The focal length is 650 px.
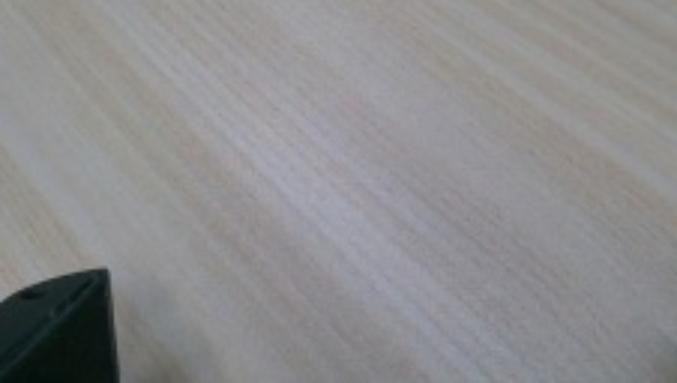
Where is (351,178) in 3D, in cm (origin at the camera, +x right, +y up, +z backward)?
(0.2, 0.2, -11.8)

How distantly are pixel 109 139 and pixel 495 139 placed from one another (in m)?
0.072

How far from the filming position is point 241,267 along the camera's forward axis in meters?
0.109

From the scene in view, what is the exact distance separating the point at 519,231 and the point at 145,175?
67 millimetres

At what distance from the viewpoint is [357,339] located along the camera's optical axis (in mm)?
101

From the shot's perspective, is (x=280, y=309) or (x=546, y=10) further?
(x=546, y=10)

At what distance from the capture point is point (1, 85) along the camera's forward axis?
0.430ft

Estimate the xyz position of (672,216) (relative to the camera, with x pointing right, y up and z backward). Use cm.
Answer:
(5.8, -0.4, -11.2)

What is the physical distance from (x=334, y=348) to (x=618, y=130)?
0.068m

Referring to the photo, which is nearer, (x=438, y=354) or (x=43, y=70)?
(x=438, y=354)

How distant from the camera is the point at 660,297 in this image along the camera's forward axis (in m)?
0.104

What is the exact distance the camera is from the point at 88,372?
0.071 meters

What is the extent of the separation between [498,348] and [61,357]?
6.4cm

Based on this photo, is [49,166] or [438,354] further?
[49,166]

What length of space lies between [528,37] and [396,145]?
1.53 inches

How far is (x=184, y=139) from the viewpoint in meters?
0.123

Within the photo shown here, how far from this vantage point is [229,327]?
0.337 feet

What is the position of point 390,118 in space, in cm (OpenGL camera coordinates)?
(1.0, 1.4, -12.5)

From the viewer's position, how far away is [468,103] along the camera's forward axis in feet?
0.415

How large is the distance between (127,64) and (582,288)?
96 millimetres

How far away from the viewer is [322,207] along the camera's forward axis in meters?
0.114
